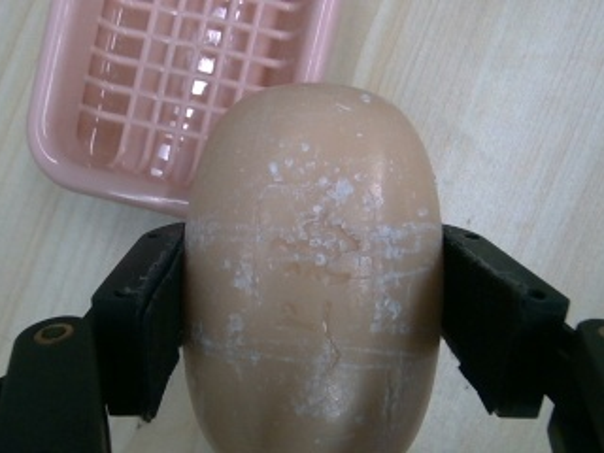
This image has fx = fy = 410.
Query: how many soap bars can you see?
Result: just one
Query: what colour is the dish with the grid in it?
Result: it's pink.
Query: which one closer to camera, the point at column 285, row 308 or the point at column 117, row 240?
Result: The point at column 285, row 308
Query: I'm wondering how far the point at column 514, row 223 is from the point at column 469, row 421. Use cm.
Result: 7.5 centimeters
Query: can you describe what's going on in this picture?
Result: a gripper with black fingers is holding a rounded, tan bar that looks like soap, with white marks and small cracks on its surface. behind it is a shiny pink dish with a grid-like bottom, sitting on a pale wood-grain surface.
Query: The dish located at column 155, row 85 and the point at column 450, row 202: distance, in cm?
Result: 11.3 centimeters
